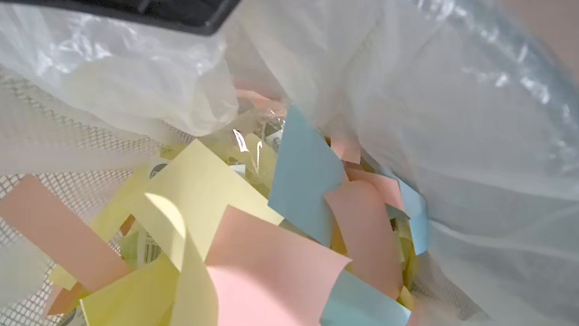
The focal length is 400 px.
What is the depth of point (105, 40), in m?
0.100
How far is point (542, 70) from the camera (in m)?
0.084
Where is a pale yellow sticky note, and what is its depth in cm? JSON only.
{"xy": [124, 310], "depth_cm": 18.1}
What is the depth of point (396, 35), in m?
0.100
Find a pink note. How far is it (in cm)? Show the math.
Pixel: (32, 211)
Endpoints: (10, 190), (111, 281)
Size in pixels = √((111 − 10)² + (281 − 190)²) = 136 px
True size ≈ 5.7 cm
Distance from the camera = focal length × true size / size in pixels = 400 × 5.7 / 136 = 16.8 cm
